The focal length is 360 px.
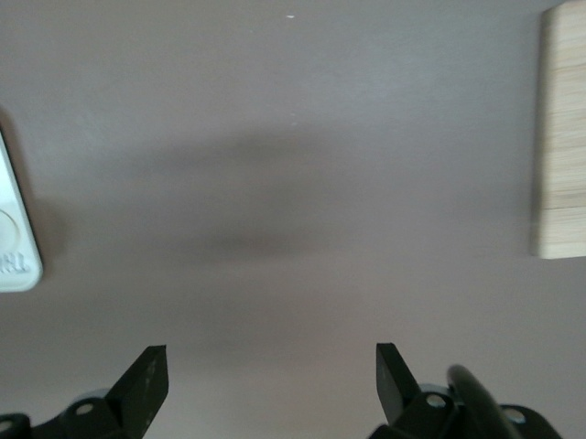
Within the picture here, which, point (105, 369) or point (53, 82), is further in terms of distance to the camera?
point (105, 369)

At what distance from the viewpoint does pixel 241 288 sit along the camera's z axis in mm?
417

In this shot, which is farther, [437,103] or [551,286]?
[551,286]

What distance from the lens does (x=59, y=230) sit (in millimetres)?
413

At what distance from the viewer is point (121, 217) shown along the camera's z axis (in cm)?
40.3

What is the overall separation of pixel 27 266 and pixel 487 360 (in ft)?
1.857

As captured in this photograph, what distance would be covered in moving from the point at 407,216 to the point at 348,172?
80 mm

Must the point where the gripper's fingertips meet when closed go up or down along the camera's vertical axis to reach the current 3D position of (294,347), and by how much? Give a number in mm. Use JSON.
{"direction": "down", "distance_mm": 97}

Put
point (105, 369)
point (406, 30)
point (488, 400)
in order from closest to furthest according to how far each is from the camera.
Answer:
point (488, 400)
point (406, 30)
point (105, 369)

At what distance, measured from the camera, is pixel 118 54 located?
352 mm

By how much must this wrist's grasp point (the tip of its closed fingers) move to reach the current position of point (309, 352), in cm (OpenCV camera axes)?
(2.9, 10.3, 27.2)

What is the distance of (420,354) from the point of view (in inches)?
16.71

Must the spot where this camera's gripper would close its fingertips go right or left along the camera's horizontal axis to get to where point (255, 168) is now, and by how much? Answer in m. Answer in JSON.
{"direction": "left", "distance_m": 0.031}

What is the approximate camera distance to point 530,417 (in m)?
0.093

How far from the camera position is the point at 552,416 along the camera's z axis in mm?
436

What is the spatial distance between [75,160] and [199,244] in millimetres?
163

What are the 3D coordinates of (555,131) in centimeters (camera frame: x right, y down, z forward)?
(24.5, -8.5, 33.1)

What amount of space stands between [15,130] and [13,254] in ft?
0.489

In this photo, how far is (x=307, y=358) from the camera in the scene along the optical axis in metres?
0.438

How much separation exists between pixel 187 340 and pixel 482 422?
0.407m

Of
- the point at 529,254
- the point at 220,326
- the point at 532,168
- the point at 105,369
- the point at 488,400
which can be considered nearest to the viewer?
the point at 488,400

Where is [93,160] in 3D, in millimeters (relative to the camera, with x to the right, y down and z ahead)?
(-221, -66, 386)

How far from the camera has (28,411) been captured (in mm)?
498

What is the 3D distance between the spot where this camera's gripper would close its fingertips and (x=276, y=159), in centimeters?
24.2

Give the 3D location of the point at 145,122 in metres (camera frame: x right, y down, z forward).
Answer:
(-0.157, -0.104, 0.370)

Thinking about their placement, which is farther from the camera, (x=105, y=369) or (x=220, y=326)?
(x=105, y=369)
